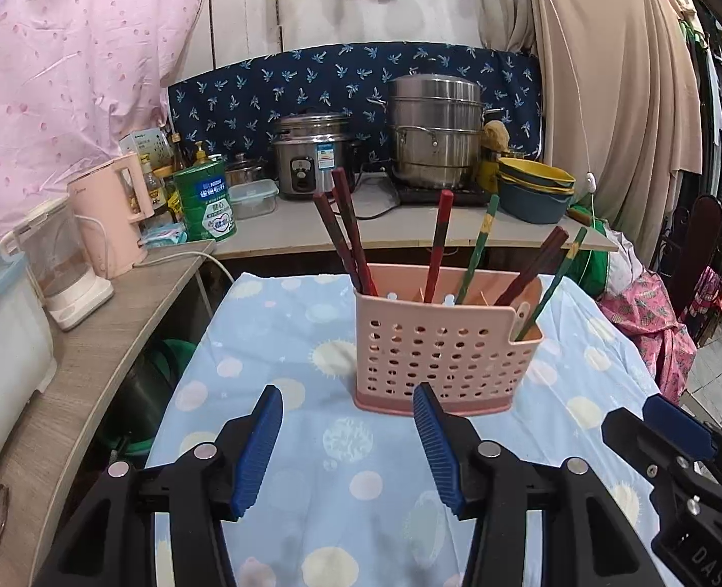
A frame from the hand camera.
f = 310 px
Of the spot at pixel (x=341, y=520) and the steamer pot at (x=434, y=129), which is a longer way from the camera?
Of the pair the spot at pixel (x=341, y=520) and the steamer pot at (x=434, y=129), the one farther out is the steamer pot at (x=434, y=129).

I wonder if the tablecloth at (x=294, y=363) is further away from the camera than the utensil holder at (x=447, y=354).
Yes

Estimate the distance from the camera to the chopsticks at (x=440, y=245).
The camera's distance to the chopsticks at (x=440, y=245) comes out to 20.8 centimetres.

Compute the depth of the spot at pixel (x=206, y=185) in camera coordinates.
In this image, the depth of the spot at pixel (x=206, y=185) is roughly 61.0 centimetres.

